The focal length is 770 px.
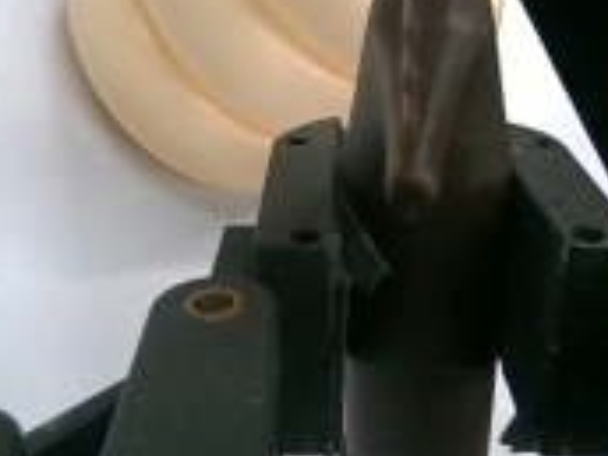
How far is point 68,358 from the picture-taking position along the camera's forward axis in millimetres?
189

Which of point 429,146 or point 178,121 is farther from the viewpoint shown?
point 178,121

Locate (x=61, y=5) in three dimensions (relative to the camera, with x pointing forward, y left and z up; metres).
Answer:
(0.235, 0.074, 0.069)

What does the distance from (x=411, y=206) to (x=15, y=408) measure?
0.125 metres

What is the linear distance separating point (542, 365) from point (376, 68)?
0.121 feet

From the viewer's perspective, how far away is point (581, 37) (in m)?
1.190

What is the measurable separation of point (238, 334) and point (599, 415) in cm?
4.1

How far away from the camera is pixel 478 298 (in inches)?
3.52

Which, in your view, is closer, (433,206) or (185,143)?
(433,206)

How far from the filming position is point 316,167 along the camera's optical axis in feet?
0.313

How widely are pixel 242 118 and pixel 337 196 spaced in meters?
0.127

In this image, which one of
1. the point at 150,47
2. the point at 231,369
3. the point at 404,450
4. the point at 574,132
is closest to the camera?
the point at 231,369

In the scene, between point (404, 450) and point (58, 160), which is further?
point (58, 160)

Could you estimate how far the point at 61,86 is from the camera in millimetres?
222

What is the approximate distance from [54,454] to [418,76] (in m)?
0.051

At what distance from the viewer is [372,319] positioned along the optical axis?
0.297 ft

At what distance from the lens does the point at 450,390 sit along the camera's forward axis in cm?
9.1

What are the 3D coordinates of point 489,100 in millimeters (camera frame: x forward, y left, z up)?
(83, -20, 14)

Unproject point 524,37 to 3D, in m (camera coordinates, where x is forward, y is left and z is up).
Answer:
(0.517, -0.153, 0.132)

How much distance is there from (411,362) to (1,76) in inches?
6.39

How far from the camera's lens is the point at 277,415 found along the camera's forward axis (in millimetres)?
62

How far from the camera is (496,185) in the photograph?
0.086 metres

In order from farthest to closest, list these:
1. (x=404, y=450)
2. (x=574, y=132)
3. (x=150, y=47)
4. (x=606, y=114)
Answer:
(x=606, y=114) > (x=574, y=132) > (x=150, y=47) > (x=404, y=450)
